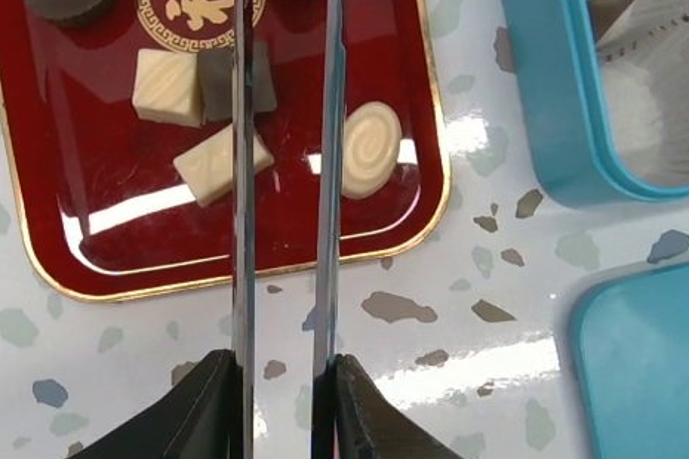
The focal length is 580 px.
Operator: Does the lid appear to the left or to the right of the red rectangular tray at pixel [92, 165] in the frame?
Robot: right
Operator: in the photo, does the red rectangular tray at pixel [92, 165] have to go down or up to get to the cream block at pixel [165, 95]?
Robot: up
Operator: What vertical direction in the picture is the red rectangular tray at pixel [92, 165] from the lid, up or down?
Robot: up
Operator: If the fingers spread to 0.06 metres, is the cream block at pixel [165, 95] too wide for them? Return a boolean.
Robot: False
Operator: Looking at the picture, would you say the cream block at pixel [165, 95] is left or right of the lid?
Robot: left
